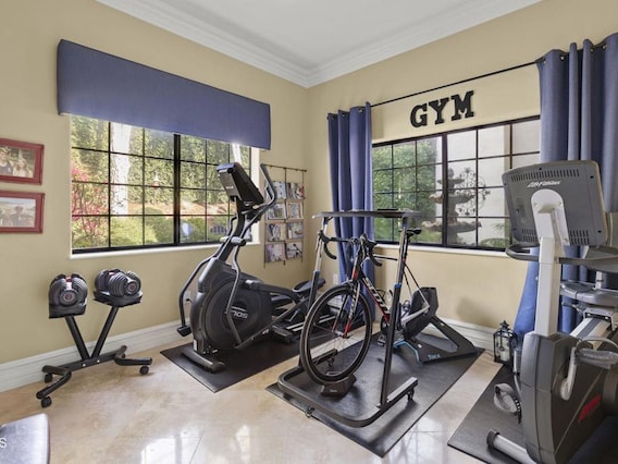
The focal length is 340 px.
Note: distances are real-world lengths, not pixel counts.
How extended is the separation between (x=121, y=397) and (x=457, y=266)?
2908 mm

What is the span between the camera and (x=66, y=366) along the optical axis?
2.47 m

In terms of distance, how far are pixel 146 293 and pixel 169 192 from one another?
0.96m

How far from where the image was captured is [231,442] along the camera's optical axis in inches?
72.0

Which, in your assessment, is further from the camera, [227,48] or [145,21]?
[227,48]

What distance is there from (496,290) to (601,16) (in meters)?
2.16

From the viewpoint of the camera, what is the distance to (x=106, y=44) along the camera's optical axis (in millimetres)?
2729

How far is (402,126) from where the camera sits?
3583 millimetres

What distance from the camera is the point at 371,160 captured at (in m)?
3.70

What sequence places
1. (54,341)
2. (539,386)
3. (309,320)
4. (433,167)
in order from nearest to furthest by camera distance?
1. (539,386)
2. (309,320)
3. (54,341)
4. (433,167)

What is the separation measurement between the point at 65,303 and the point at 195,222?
54.7 inches

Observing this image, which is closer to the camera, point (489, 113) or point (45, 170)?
point (45, 170)

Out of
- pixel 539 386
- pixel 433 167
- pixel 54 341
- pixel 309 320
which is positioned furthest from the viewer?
pixel 433 167

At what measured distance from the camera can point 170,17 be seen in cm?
304

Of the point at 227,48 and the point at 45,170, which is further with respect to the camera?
the point at 227,48

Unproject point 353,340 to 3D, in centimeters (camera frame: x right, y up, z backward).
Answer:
(41, -101, -323)

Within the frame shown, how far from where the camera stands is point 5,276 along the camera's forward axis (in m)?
2.37

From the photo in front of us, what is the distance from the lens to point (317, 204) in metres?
4.36

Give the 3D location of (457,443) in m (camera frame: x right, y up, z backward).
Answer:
(0.79, -1.12, -1.83)

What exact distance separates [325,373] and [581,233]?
180cm

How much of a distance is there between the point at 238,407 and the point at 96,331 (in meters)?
1.47

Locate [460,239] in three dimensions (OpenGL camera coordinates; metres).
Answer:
(1.46, -0.07, -3.33)

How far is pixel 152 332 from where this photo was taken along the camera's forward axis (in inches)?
122
